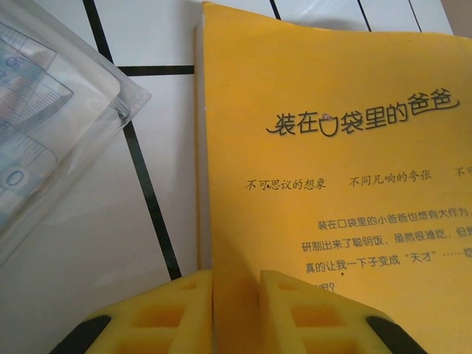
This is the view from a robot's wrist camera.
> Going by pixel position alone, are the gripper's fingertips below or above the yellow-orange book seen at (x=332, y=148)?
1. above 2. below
2
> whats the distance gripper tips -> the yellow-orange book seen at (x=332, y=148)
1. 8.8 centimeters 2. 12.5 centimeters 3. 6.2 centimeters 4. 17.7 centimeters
3
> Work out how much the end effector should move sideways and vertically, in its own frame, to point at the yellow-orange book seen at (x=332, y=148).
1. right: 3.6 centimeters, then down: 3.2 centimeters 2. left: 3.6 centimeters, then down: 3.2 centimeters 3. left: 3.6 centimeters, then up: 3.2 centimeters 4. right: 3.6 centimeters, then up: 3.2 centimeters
4
